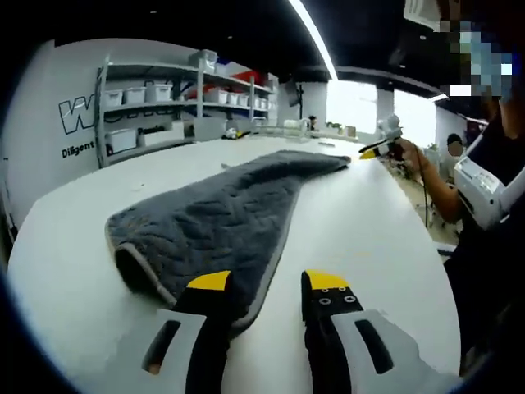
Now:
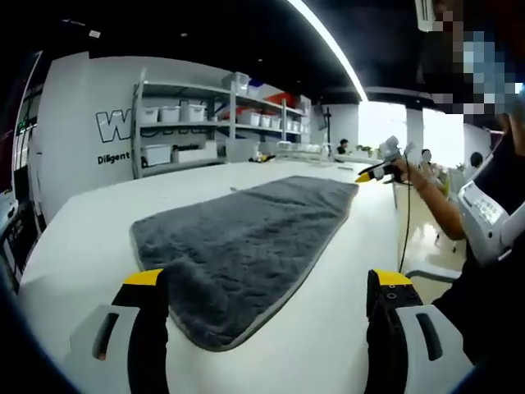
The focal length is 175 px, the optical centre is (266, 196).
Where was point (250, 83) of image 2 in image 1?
[218, 60]
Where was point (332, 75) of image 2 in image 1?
[304, 53]
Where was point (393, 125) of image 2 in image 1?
[362, 103]
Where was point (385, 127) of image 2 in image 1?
[353, 105]
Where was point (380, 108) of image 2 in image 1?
[349, 87]
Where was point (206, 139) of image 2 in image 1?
[172, 119]
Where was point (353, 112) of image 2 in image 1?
[322, 89]
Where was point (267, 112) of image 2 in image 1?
[235, 90]
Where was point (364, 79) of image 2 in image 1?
[336, 58]
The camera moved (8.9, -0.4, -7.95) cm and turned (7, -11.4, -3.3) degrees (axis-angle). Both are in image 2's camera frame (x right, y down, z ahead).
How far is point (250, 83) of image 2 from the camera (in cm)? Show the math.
Same point in image 1: (218, 60)
Lens distortion: too large to triangulate
Depth ≈ 356.4 cm
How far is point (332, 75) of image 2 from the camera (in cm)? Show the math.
Same point in image 1: (304, 53)
Lens distortion: too large to triangulate
Depth ≈ 358.8 cm
